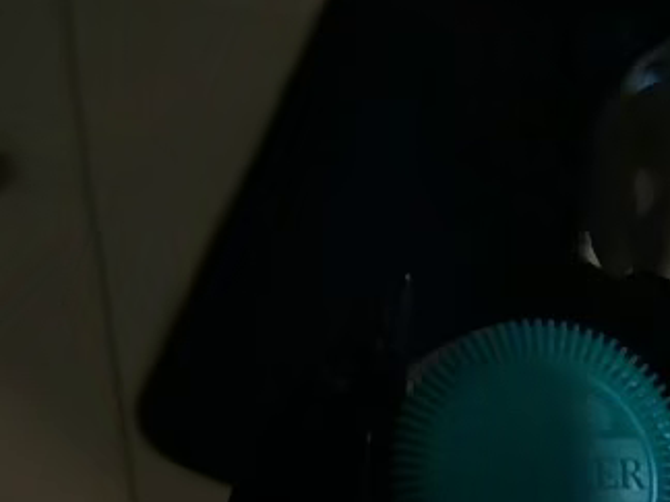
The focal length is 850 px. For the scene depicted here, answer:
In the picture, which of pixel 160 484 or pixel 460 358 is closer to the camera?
pixel 460 358

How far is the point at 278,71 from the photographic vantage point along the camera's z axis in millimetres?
592

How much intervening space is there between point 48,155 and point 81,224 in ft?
0.181

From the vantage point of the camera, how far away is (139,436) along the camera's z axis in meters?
0.725

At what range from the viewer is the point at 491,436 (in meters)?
0.076

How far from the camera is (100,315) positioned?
684mm

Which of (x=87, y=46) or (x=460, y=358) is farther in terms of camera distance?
(x=87, y=46)

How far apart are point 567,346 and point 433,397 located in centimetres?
1.3

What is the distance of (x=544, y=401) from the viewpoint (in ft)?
0.248

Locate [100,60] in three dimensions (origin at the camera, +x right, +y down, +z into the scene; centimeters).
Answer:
(-16.3, -13.5, 61.2)

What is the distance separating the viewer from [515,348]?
0.077 m

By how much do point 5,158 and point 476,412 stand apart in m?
0.627

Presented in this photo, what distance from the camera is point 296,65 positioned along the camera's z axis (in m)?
0.589

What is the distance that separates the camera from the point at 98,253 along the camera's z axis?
0.664 metres

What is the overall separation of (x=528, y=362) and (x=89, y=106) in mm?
590

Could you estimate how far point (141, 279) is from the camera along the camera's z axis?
66.6 cm

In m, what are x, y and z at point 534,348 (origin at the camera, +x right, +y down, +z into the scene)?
(0.019, 0.009, 0.077)

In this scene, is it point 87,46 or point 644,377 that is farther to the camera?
point 87,46

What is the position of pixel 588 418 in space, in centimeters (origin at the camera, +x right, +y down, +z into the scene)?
(2.3, 1.5, 7.4)
